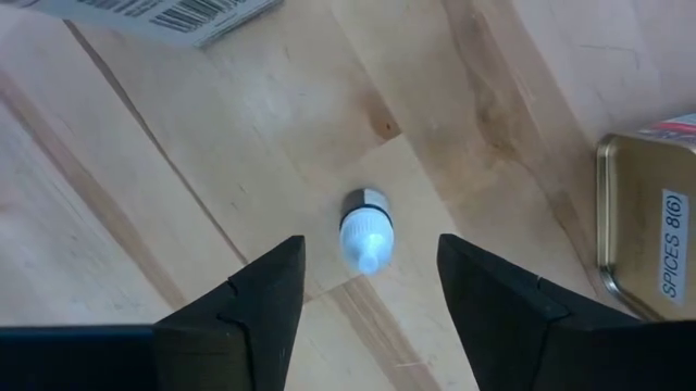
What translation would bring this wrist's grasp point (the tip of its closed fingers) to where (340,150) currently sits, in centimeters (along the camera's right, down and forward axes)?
(-1.3, -3.6, 3.0)

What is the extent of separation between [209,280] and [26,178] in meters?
0.089

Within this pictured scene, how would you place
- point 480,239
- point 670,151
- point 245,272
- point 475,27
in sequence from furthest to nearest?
point 480,239 → point 475,27 → point 670,151 → point 245,272

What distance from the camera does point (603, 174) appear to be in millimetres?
133

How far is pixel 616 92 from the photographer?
0.417 feet

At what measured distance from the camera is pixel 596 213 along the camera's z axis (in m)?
0.140

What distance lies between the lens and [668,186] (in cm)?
10.3

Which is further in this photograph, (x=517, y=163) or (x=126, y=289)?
(x=126, y=289)

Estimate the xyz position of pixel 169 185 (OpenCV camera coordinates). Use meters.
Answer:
(-0.074, -0.004, 0.147)

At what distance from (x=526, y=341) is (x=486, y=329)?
1.4 centimetres

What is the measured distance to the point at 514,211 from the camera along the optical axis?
0.142 meters

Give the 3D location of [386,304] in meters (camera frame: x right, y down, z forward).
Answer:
(0.018, 0.049, 0.157)

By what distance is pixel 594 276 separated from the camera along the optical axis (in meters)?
0.147

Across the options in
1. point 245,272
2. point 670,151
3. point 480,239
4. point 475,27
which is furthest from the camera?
point 480,239

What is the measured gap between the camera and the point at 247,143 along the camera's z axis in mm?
141

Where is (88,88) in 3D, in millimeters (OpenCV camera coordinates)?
(-102, -42, 138)

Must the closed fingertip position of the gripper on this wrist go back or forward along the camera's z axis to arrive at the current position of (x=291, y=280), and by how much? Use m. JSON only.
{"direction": "back", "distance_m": 0.024}

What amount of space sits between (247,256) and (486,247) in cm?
10.2

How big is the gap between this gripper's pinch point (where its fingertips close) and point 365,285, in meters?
0.050

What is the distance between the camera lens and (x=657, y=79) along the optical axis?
0.410 ft

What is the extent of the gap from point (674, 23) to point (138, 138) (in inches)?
7.93

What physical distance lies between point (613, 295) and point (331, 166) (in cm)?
12.8

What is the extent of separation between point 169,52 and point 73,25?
3.7 cm

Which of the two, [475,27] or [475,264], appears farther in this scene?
[475,27]

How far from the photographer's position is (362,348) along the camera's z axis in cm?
16.4

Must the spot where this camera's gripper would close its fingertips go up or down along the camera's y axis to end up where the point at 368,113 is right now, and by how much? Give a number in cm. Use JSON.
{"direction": "up", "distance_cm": 5.0}

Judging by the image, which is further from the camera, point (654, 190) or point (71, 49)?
point (71, 49)
